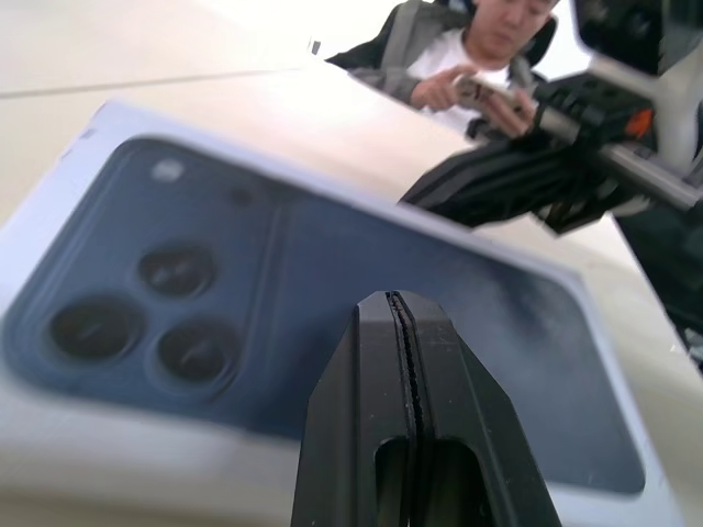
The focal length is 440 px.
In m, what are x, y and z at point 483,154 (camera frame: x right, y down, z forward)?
(0.051, -0.043, 0.165)

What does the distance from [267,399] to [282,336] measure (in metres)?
0.015

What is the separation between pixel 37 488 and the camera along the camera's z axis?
0.077 m

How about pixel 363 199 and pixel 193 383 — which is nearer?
pixel 193 383

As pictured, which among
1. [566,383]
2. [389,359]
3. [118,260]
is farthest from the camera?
[566,383]

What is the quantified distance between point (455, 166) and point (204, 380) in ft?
0.403

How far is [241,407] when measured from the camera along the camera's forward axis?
8.4 cm

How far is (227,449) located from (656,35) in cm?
16.9

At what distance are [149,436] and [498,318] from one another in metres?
0.100

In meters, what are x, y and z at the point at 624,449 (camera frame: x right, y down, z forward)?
(0.078, 0.053, 0.122)

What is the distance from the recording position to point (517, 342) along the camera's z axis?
13.1 centimetres

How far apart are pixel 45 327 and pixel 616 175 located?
0.174m

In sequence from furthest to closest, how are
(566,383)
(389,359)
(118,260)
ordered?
(566,383)
(118,260)
(389,359)

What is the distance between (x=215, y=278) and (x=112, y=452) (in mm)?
41

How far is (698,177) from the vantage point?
0.145m

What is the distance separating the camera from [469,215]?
0.546ft

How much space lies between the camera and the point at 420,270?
0.432 ft

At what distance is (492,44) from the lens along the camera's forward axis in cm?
90.6

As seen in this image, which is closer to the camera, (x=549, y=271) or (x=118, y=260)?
(x=118, y=260)

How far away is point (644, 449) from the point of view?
4.93 inches

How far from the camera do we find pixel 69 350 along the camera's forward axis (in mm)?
80

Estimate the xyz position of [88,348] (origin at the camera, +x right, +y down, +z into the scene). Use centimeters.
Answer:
(-5.0, 1.6, 8.1)

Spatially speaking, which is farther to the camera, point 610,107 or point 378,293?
point 610,107
